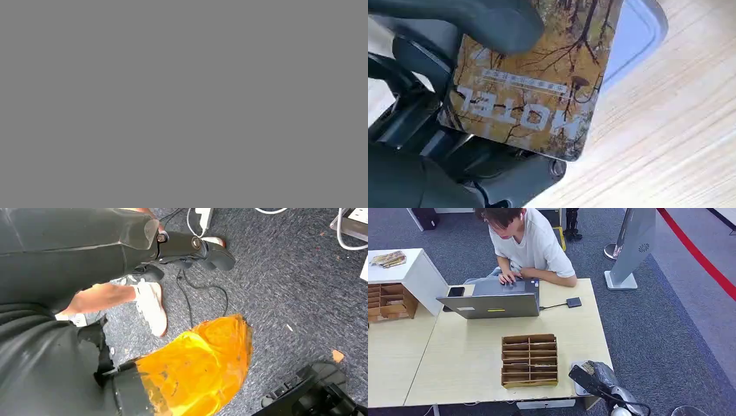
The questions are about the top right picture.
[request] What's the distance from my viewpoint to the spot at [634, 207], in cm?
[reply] 25.7 cm
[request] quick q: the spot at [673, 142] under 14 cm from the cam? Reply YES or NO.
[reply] NO
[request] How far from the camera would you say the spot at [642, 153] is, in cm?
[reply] 23.1 cm
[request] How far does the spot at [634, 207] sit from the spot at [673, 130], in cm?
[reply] 7.0 cm
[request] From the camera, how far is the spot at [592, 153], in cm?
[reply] 23.1 cm
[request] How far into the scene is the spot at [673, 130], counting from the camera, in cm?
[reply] 22.1 cm
